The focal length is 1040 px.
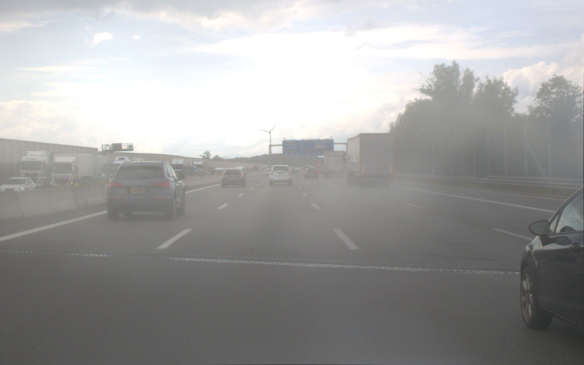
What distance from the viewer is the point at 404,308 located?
1121cm

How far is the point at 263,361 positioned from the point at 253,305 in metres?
3.33

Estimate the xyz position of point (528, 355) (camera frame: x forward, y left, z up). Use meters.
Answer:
(8.49, -1.94, -1.43)

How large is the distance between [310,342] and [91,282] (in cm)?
553

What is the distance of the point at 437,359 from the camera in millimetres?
8257

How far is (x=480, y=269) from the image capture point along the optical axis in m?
15.5

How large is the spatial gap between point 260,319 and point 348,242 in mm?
10536

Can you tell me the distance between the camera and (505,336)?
373 inches

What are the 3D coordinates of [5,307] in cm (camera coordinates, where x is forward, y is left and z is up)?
(1128, 308, -138)

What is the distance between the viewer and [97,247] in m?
19.5

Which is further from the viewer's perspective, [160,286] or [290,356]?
[160,286]

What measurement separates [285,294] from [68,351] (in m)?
4.17

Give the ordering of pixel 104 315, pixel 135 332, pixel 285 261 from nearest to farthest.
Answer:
pixel 135 332, pixel 104 315, pixel 285 261

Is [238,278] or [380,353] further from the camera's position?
[238,278]

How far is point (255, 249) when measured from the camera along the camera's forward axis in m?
18.9

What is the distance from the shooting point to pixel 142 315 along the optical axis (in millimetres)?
10629

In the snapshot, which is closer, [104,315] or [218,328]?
[218,328]

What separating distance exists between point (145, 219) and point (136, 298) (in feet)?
49.0

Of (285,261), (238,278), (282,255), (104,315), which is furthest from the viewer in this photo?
(282,255)

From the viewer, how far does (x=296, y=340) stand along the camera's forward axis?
9.23 metres

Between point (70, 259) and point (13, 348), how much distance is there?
27.5 feet

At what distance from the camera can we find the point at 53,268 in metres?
15.7

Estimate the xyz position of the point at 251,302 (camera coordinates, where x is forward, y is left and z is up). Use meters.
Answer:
(11.82, 0.44, -1.39)
